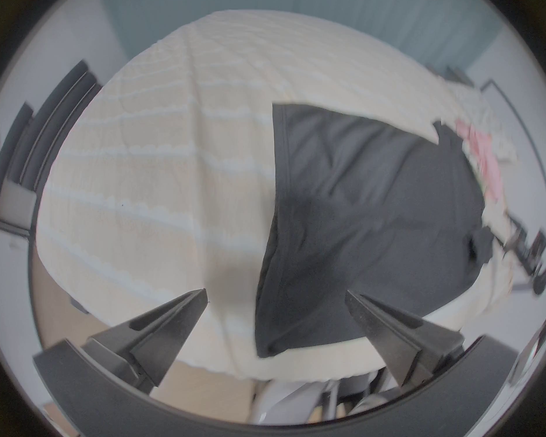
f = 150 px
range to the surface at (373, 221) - 6 in
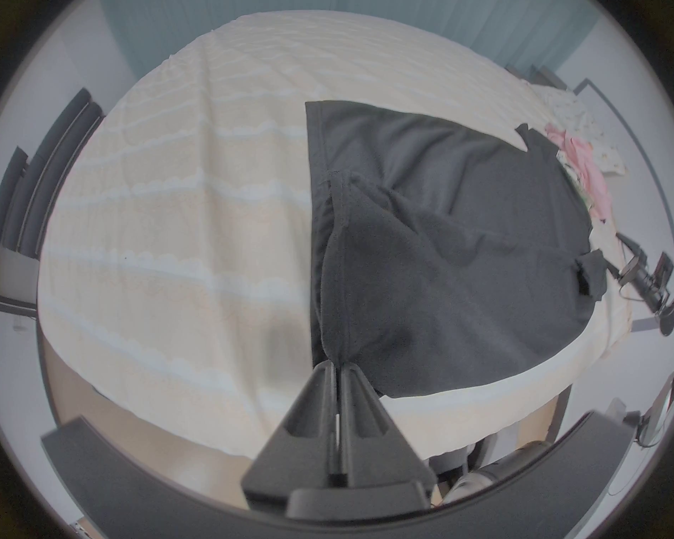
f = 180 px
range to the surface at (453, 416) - 4 in
